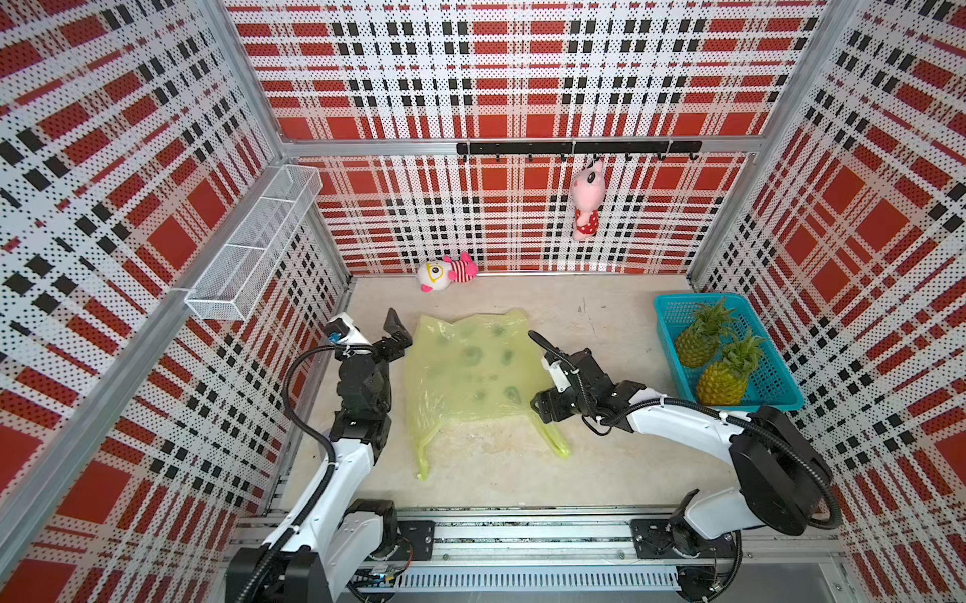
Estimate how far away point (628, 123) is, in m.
0.891
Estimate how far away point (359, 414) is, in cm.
62.6
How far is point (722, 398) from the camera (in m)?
0.868
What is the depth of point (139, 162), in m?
0.580
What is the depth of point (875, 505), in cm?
67.4
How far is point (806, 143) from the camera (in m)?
0.817
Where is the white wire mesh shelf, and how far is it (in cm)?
(229, 286), 70.2 cm
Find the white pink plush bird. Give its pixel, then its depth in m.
(433, 276), 1.142 m
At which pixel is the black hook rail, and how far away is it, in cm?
(529, 149), 89.9 cm
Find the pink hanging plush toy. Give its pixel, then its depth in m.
(586, 188), 0.923 m
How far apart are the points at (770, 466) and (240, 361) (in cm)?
95.5
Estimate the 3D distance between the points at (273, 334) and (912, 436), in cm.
128.7
